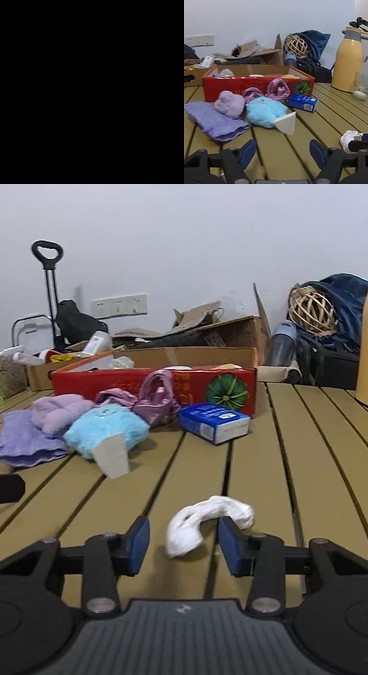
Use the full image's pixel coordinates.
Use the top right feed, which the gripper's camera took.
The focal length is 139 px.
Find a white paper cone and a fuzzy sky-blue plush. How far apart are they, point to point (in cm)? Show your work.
White paper cone: at (286, 123), depth ≈ 25.2 cm
Fuzzy sky-blue plush: at (265, 112), depth ≈ 26.5 cm
Offset across the image ≈ 4.6 cm
Depth offset = 26.5 - 25.2 = 1.3 cm
Straight-line distance = √(offset across the image² + depth offset²) = √(4.6² + 1.3²) = 4.8 cm
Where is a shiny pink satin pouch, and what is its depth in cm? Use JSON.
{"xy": [272, 91], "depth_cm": 34.2}
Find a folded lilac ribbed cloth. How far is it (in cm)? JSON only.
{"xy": [215, 120], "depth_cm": 21.6}
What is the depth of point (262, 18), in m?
0.93
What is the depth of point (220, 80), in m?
0.32
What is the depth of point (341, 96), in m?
0.52
